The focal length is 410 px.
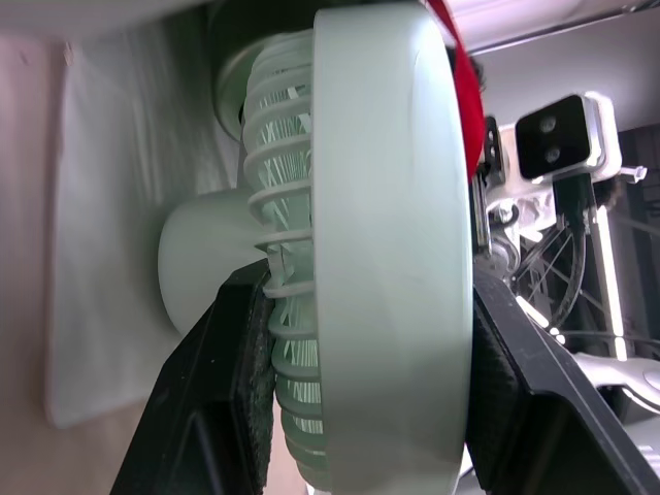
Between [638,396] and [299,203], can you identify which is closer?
[299,203]

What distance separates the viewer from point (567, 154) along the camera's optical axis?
0.688 ft

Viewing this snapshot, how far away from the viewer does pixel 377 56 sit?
0.211ft

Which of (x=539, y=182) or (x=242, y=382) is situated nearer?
(x=242, y=382)

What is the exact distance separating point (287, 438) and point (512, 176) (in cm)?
20.5

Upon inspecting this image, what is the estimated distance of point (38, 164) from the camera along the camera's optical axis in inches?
3.43

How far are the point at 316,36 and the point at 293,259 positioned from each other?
1.50 inches

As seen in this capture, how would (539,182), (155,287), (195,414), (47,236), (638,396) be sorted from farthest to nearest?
(638,396), (539,182), (155,287), (47,236), (195,414)

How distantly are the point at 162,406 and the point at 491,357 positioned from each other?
0.049m

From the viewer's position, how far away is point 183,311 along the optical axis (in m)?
0.109

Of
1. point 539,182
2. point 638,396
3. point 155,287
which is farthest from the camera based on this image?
point 638,396

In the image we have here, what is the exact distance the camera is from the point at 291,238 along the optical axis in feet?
0.228

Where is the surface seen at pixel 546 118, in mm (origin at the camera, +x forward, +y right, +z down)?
(218, 116, -73)

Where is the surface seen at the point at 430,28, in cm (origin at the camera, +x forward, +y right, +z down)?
(6.7, 1.6, -3.7)

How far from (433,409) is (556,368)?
19 millimetres

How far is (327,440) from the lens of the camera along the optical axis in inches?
2.60

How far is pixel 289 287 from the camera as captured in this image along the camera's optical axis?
0.070 meters

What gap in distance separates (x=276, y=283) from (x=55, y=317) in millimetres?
53

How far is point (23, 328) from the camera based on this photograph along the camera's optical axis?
0.082 metres

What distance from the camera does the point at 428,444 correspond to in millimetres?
66

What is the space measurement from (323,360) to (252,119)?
0.045m

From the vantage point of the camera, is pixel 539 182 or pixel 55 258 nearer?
pixel 55 258

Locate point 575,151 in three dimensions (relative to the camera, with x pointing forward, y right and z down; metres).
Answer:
(0.206, 0.125, -0.052)
